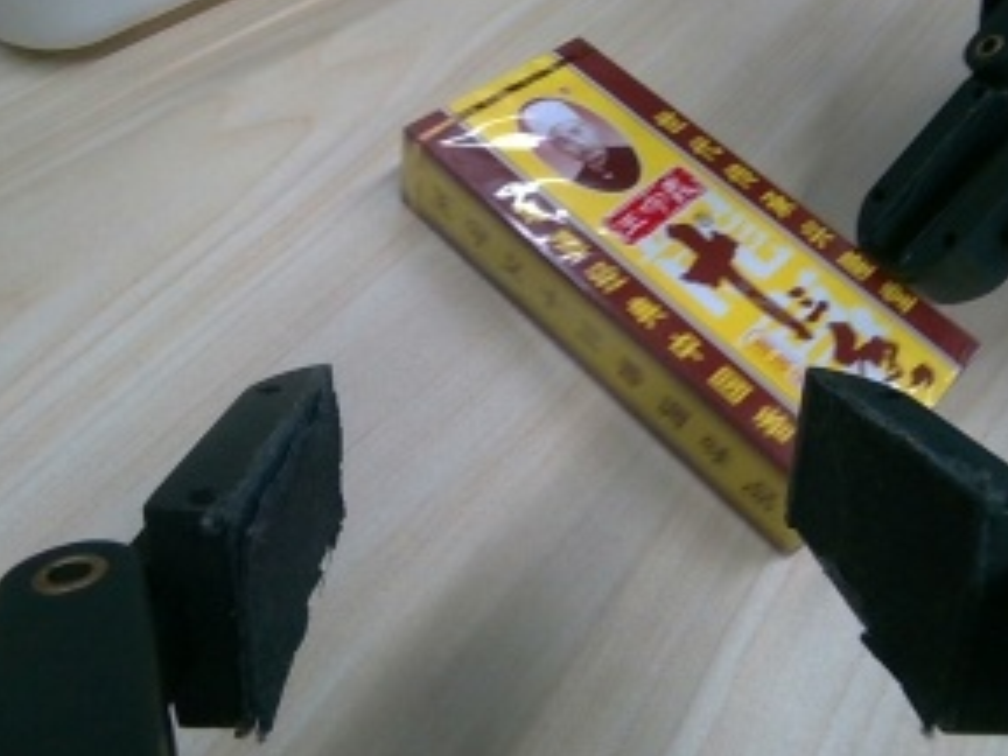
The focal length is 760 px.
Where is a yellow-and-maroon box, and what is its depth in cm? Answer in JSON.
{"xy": [666, 260], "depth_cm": 15.9}
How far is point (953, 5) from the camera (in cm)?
26.9
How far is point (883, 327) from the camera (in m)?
0.154
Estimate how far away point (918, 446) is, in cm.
7.5
